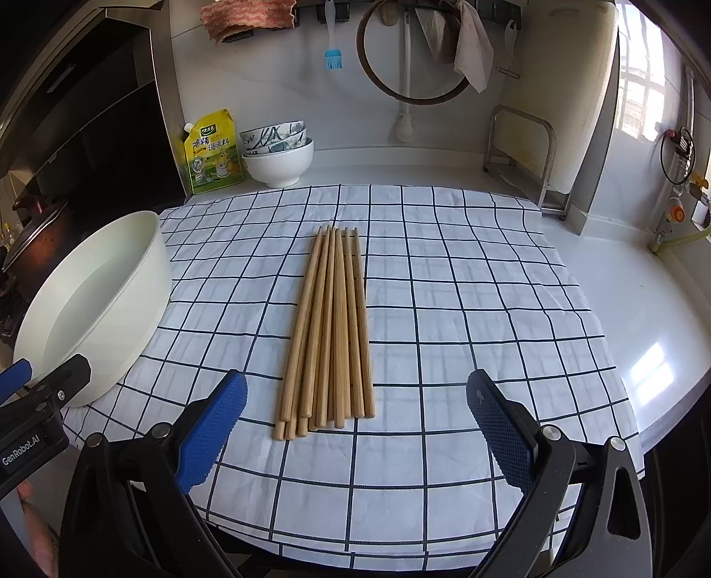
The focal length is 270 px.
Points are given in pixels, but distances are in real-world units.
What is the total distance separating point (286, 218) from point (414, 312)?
0.24m

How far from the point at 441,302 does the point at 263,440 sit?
0.20 m

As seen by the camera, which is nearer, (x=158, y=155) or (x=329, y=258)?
(x=329, y=258)

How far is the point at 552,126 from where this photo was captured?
0.893ft

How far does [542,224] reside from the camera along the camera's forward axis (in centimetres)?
35.9

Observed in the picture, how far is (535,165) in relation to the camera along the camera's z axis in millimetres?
347

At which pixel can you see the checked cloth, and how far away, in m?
(467, 311), 0.244 m

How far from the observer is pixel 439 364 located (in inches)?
8.20

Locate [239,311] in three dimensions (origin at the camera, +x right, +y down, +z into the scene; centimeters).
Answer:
(-11.6, 0.8, 25.3)

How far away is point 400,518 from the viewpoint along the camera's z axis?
12.9 cm

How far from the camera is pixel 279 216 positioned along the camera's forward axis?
0.37 meters

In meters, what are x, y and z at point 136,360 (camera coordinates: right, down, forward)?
(-0.229, 0.059, 0.210)

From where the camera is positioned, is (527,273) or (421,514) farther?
(527,273)

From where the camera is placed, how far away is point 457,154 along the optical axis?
0.51 meters

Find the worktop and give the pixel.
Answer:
[645,320]

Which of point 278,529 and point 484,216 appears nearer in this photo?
point 278,529

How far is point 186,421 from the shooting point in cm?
6.9

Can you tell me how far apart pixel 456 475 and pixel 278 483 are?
117 mm

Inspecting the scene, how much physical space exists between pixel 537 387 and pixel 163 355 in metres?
0.34
